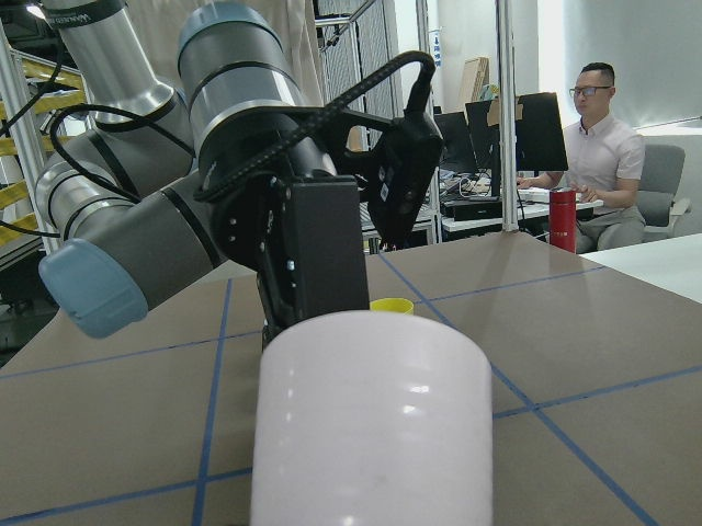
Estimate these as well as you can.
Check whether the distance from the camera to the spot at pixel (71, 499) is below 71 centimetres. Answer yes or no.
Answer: Yes.
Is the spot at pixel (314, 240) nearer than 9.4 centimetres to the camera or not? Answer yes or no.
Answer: No.
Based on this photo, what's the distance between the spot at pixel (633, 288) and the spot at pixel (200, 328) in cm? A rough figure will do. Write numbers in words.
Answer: Eighty-three centimetres.
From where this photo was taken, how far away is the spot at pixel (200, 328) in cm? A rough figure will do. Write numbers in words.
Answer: One hundred one centimetres.
